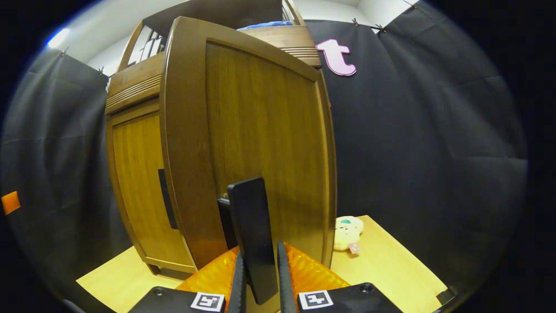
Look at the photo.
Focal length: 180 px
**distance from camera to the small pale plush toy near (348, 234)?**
617 mm from the camera.

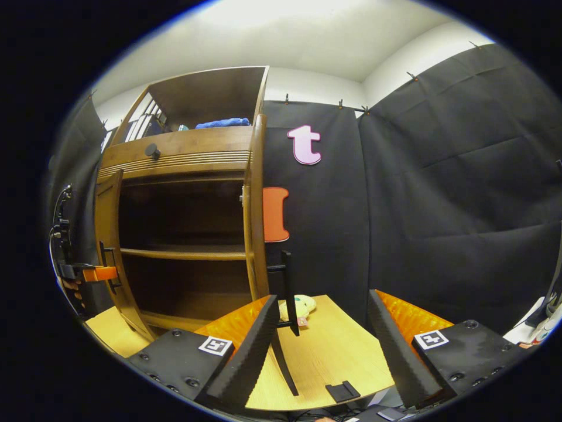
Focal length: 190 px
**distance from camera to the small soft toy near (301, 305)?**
730 mm from the camera.

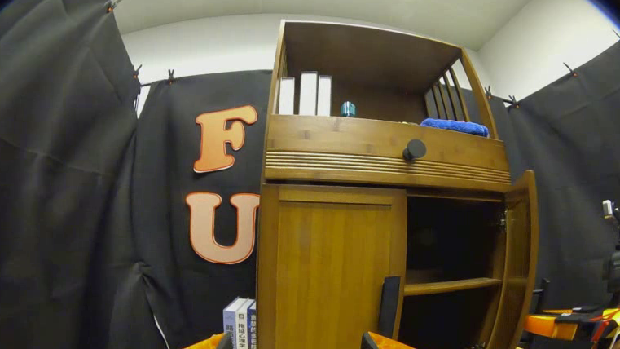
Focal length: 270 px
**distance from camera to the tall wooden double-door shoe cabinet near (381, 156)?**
513 mm from the camera.

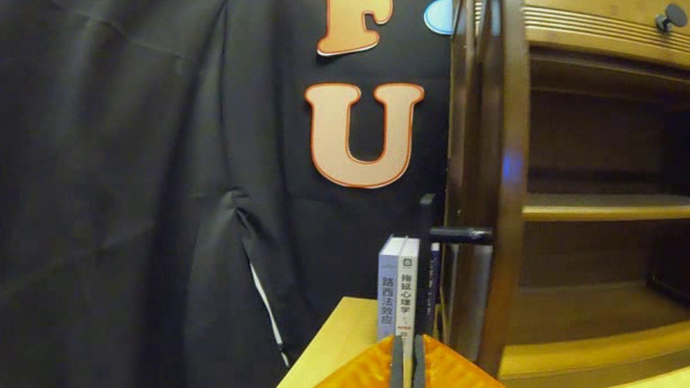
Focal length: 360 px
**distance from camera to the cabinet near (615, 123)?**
577 mm from the camera.

